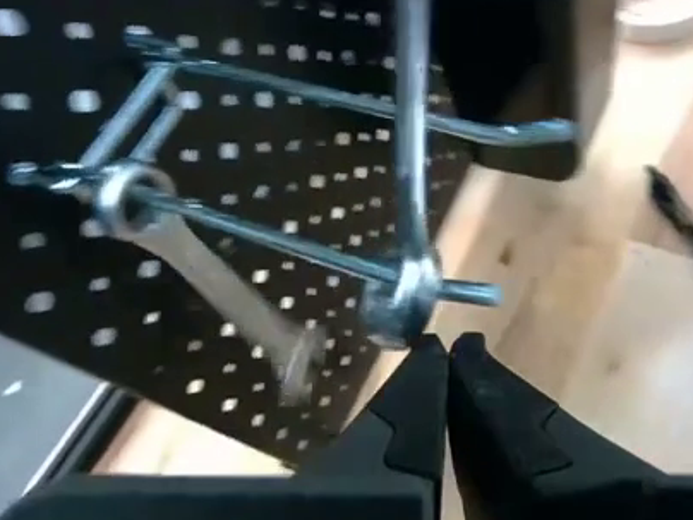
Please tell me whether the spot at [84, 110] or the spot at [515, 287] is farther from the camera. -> The spot at [515, 287] is farther.
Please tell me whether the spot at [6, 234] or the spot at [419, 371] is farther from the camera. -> The spot at [6, 234] is farther.
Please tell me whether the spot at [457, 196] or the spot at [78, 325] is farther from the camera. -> The spot at [457, 196] is farther.
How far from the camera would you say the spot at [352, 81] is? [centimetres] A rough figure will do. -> Somewhere near 25cm.
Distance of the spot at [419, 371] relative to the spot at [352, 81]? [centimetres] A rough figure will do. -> approx 19cm
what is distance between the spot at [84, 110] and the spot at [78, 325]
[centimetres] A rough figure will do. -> Around 6cm.
